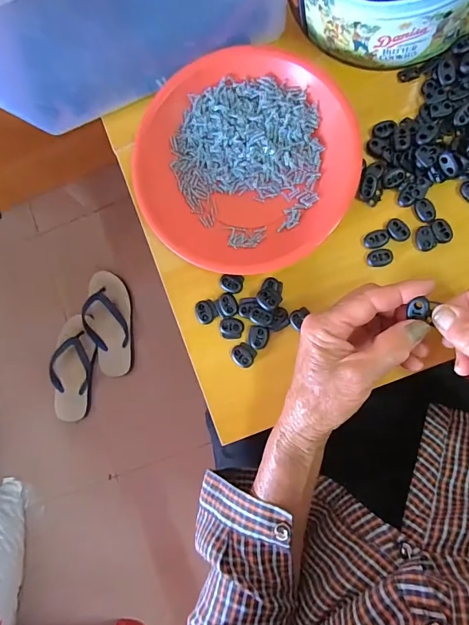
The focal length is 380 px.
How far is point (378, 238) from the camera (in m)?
0.334
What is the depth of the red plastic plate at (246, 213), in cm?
34.4
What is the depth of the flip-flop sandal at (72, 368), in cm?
87.7
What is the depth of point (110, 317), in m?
0.837
